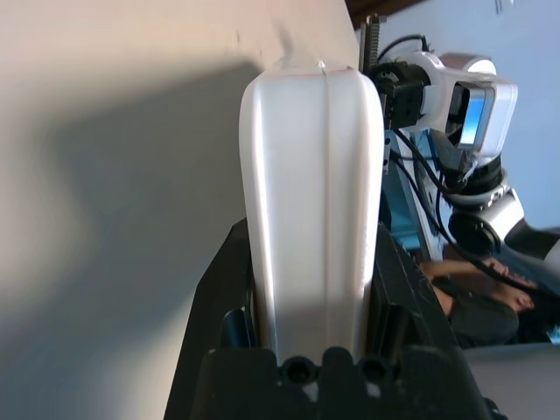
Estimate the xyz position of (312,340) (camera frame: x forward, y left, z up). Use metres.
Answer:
(0.092, -0.009, -0.034)

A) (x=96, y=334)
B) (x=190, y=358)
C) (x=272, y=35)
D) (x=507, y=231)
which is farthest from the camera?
(x=507, y=231)

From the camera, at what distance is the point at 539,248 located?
0.434m

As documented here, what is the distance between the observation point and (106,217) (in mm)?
120

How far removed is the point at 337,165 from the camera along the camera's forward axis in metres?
0.075

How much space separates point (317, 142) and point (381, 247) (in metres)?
0.040

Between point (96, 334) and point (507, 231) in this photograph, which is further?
point (507, 231)

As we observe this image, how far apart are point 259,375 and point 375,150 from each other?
5.0cm

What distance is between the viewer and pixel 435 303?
7.8cm

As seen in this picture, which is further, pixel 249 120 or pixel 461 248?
pixel 461 248

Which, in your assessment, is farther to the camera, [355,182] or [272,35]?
[272,35]

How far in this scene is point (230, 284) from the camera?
8.6 cm

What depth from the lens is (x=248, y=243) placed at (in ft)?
0.337

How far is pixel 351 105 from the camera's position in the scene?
71 millimetres

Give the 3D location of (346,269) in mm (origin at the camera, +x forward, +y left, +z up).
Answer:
(84, -16, -14)

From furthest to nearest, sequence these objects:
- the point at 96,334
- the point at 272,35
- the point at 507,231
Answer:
the point at 507,231 → the point at 272,35 → the point at 96,334

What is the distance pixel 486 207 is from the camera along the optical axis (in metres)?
0.470

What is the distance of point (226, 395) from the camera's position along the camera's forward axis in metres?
0.059

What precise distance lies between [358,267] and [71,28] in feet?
0.400

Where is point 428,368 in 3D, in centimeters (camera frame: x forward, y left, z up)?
(6.2, -2.7, -2.8)

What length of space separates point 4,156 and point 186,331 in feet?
0.236

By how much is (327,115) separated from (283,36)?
0.836 ft
